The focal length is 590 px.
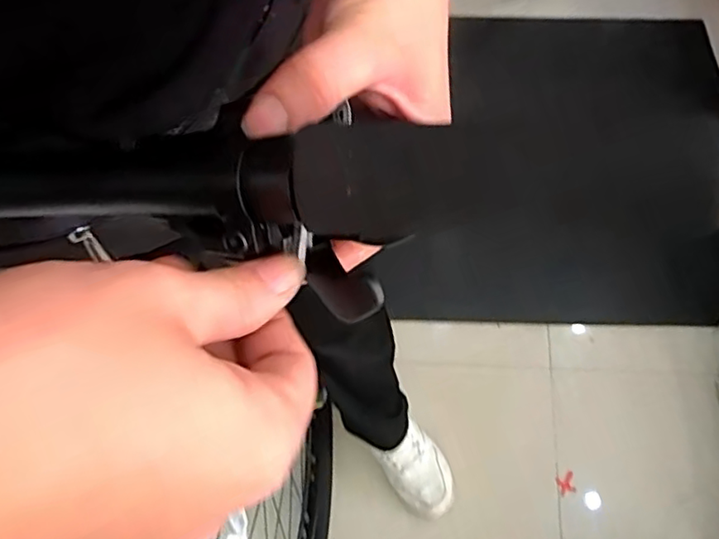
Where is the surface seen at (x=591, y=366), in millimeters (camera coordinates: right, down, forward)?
(486, 198, 1186)

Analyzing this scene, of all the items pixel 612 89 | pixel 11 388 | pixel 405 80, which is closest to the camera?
pixel 11 388

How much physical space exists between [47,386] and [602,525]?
113.2cm

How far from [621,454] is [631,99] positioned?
38.78 inches

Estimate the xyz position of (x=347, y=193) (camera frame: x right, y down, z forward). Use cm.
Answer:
(-0.2, -2.3, 17.4)

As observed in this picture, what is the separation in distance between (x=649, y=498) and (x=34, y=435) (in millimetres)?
1185

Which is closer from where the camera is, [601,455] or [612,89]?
[601,455]

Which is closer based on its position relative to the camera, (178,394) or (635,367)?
(178,394)

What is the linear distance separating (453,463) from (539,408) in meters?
0.199

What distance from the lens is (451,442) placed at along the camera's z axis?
116.0cm

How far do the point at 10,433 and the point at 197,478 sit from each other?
40mm

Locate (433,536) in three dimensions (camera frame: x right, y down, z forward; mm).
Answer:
(141, 470, 1080)

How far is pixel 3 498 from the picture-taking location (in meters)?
0.117

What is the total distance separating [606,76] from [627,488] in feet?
3.698

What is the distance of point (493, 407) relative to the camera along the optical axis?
117.8 cm

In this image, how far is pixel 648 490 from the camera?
1072 mm

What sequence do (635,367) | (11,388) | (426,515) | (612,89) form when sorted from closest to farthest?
(11,388)
(426,515)
(635,367)
(612,89)

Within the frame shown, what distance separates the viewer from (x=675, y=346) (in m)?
1.191

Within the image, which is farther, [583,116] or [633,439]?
[583,116]

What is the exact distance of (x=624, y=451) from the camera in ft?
3.649

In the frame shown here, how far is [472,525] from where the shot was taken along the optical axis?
108.4cm

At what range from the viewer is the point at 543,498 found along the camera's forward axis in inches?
42.67

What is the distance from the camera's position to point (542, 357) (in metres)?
1.201
